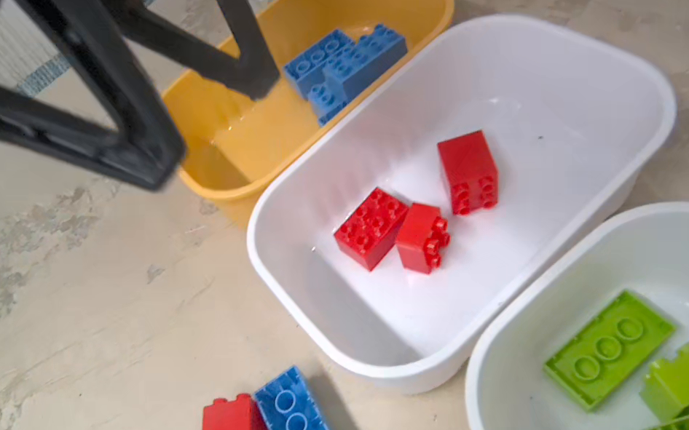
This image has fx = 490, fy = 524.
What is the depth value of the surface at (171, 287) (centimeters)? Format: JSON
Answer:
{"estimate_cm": 39.2}
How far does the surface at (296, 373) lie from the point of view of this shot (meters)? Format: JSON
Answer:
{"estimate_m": 0.295}
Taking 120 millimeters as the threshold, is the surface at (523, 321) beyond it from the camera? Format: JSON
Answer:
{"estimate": true}
